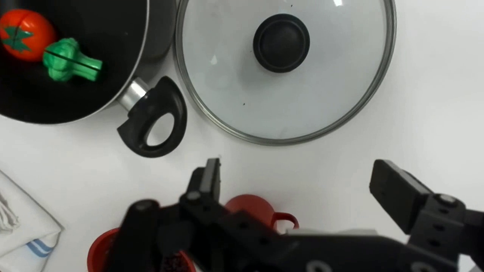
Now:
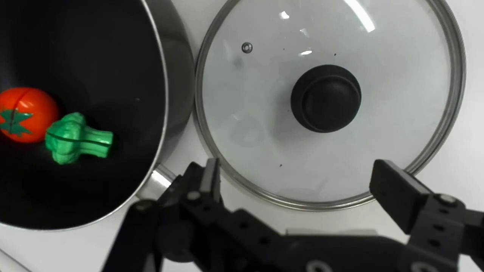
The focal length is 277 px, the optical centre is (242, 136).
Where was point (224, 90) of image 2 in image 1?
[201, 32]
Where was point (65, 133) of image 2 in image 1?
[61, 51]
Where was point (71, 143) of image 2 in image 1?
[65, 61]
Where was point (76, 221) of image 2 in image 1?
[66, 119]
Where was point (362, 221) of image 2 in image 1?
[308, 159]
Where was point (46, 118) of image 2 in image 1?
[45, 38]
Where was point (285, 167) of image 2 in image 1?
[248, 106]
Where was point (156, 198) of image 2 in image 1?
[133, 104]
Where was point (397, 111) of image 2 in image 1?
[343, 64]
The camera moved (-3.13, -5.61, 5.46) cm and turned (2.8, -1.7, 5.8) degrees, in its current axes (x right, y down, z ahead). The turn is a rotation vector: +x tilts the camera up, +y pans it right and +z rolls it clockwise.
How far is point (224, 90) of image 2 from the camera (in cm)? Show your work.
Match in image 1: (201, 32)
Lens distortion: small
With the camera's turn undone = (201, 32) rotated by (-2.8, 1.7, -5.8) degrees = (201, 52)
Disparity in y = 52 - 90 = -38 px
Pixels from centre = 52 - 136 = -84 px
Depth = (focal length · move down - pixels from centre · move ahead) / disparity = (277 · (-5.61) - (-84) · 5.46) / (-38) = (-1553.97 - (-458.64)) / (-38) = -1095.33 / (-38) = 28.8 cm
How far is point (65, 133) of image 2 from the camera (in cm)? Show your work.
Match in image 1: (61, 51)
Lens distortion: small
With the camera's turn undone = (61, 51) rotated by (-2.8, 1.7, -5.8) degrees = (68, 85)
Disparity in y = 85 - 133 = -48 px
Pixels from centre = 85 - 136 = -51 px
Depth = (focal length · move down - pixels from centre · move ahead) / disparity = (277 · (-5.61) - (-51) · 5.46) / (-48) = (-1553.97 - (-278.46)) / (-48) = -1275.51 / (-48) = 26.6 cm
